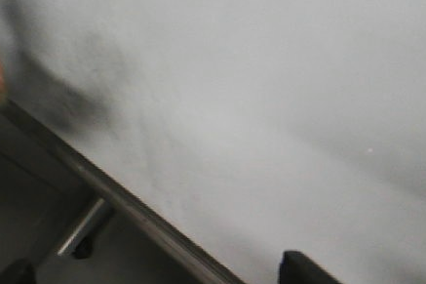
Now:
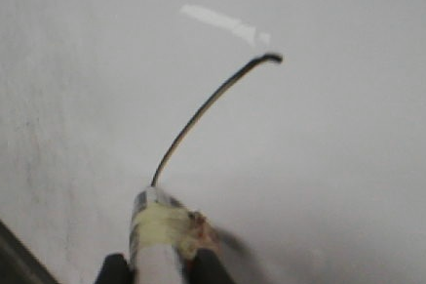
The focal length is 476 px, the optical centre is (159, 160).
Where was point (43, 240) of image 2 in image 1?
[127, 169]
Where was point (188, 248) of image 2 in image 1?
moved
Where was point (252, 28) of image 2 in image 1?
out of view
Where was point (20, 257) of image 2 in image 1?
[113, 187]
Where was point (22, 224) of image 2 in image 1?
[108, 159]
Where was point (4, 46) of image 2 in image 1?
[60, 2]
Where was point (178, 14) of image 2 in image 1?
out of view
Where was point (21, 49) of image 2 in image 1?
[75, 0]
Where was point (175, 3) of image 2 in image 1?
out of view
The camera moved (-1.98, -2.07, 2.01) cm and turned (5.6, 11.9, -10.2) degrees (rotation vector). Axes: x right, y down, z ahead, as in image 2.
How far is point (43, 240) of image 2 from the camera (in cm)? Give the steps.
In image 1: (127, 169)
Lens distortion: small
Corrected for the turn = (127, 169) rotated by (-5.6, -11.9, 10.2) degrees = (19, 202)
Disparity in y = 202 − 240 = -38 px
Pixels from centre = 202 − 160 = 42 px
Depth = (focal length × move down − pixels from centre × move ahead) ÷ disparity = (476 × (-2.07) − 42 × 2.01) ÷ (-38) = (-985.32 − 84.42) ÷ (-38) = -1069.74 ÷ (-38) = 28.2 cm
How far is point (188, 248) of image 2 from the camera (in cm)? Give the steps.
In image 1: it moved, so can't triangulate
Depth ≈ 12.2 cm
